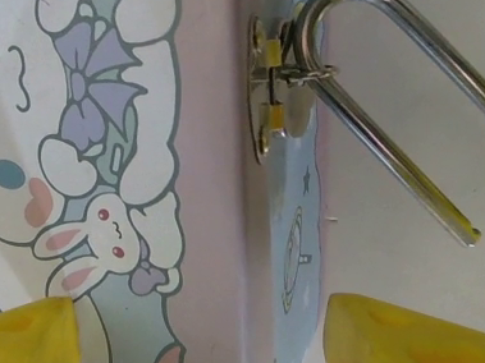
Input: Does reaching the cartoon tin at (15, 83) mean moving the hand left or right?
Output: left
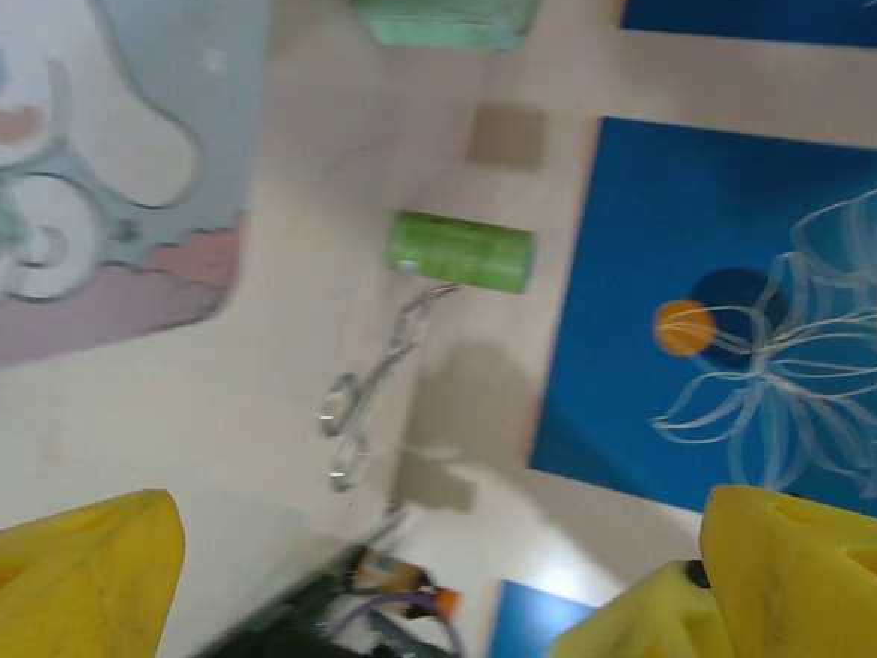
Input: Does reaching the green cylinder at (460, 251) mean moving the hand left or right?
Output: right
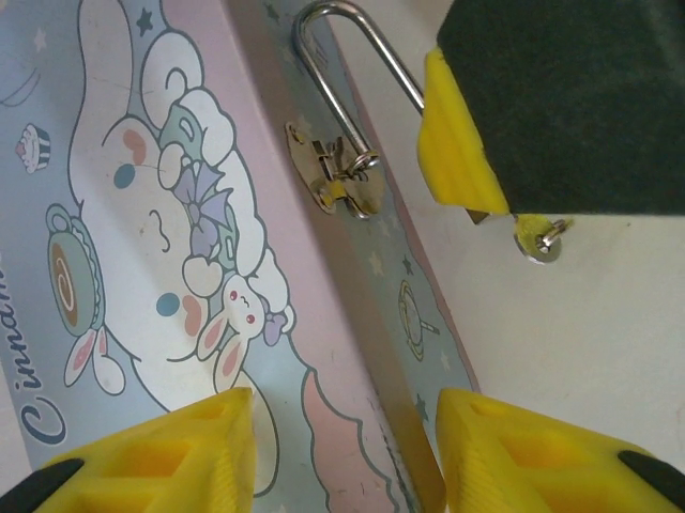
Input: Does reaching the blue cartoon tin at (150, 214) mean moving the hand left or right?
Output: left
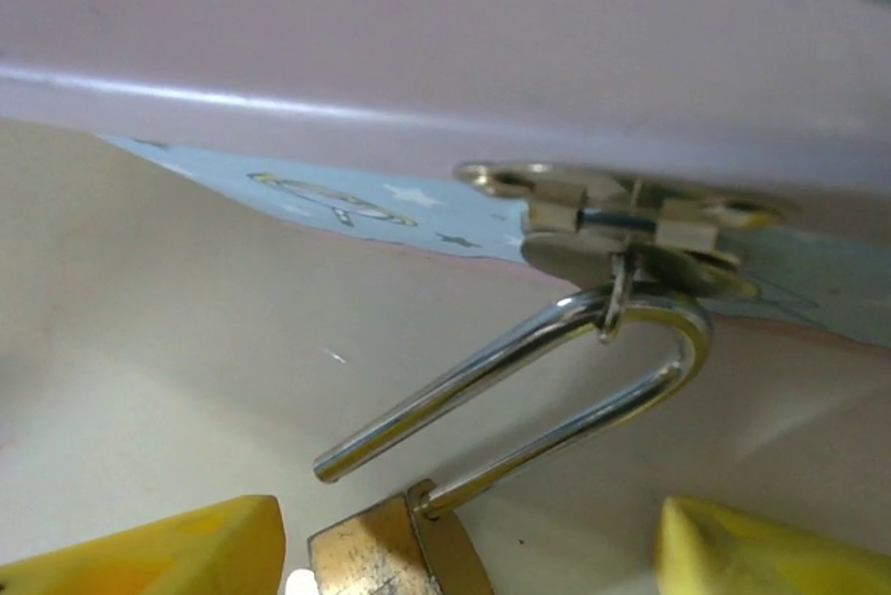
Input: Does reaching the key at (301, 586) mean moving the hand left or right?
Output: left
